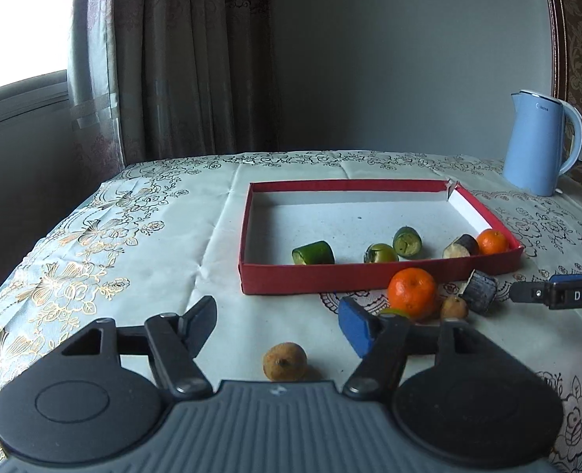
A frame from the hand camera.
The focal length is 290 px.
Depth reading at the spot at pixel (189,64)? ~72.2 cm
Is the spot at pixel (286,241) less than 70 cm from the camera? yes
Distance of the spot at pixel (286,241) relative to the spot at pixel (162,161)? ~46.6 cm
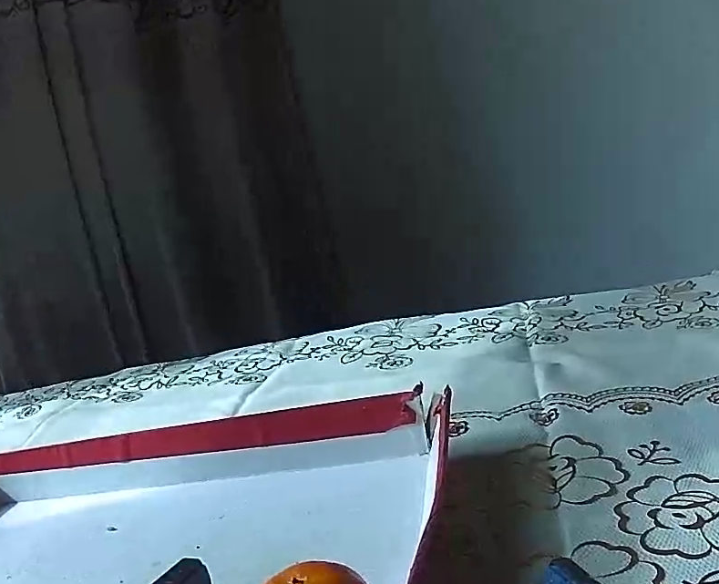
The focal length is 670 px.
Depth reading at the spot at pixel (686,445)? ~29.8 cm
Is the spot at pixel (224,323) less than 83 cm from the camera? no
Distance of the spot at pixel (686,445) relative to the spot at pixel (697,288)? ~30.6 cm
